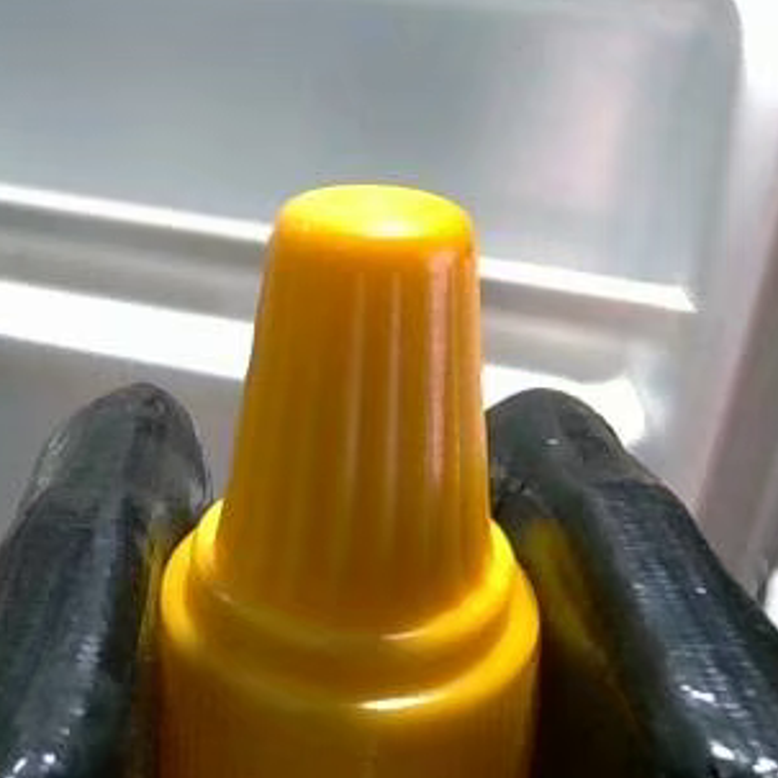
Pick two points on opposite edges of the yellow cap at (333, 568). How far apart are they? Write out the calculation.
Real size ≈ 2.5 cm
Endpoints: (168, 568), (517, 568)
Apparent size = 517 - 168 = 349 px
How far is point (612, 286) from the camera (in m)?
0.313
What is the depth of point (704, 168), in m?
0.323
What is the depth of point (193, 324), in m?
0.347
